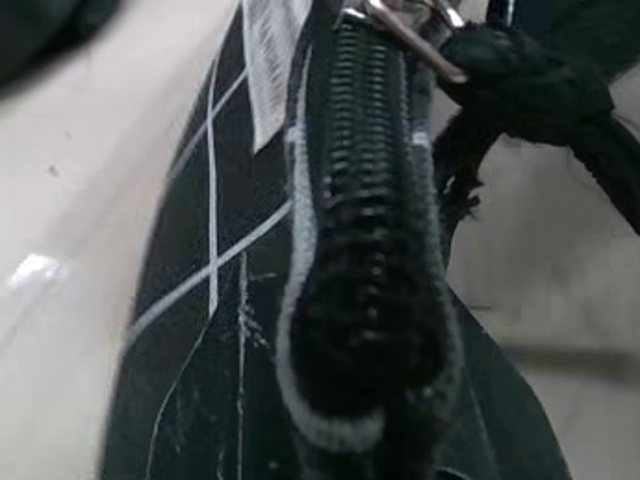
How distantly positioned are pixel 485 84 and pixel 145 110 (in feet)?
0.745

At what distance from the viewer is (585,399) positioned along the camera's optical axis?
117mm

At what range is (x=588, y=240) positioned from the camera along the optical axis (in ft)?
0.454

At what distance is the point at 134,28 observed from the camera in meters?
0.360

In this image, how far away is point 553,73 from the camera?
0.254 feet

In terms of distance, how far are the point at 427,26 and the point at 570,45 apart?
0.90 inches

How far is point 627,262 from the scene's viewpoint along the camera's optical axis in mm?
131

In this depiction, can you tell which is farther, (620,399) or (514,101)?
(620,399)

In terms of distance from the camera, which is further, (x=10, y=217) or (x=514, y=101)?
(x=10, y=217)

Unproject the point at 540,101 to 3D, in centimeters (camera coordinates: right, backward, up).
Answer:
(2.3, -7.7, 1.4)

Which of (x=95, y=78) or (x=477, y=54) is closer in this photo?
(x=477, y=54)

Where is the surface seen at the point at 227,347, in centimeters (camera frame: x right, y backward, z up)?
(-0.9, -6.9, -1.0)

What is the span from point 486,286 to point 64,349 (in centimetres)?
11.3

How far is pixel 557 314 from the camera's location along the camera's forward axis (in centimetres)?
13.0

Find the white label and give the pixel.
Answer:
[271,23]

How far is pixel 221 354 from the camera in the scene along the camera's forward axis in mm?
69

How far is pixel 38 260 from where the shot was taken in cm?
23.2

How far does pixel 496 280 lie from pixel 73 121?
8.93 inches
